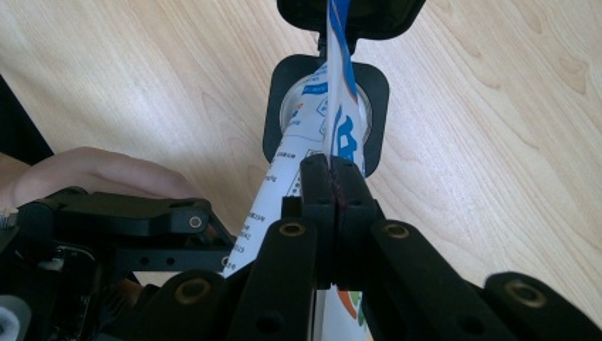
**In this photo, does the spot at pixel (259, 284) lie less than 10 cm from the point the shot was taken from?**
yes

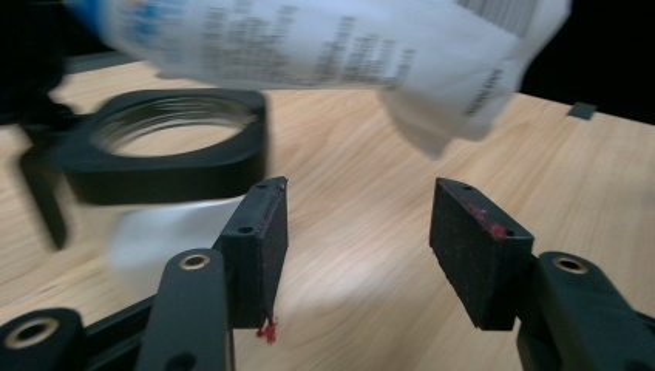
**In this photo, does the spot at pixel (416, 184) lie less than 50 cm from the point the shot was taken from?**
yes

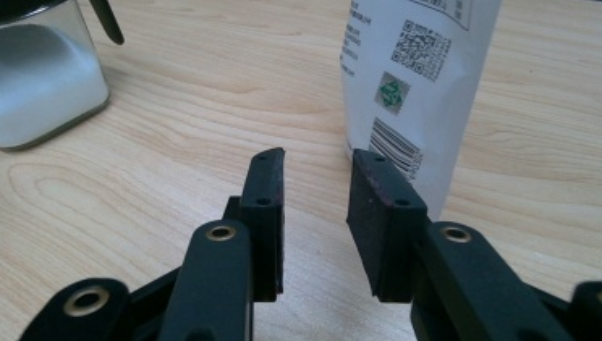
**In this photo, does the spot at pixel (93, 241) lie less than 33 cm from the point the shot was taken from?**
yes

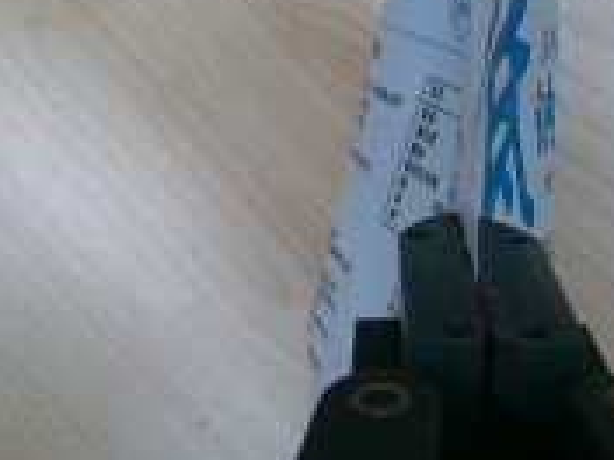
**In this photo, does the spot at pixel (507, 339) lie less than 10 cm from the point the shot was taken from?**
yes

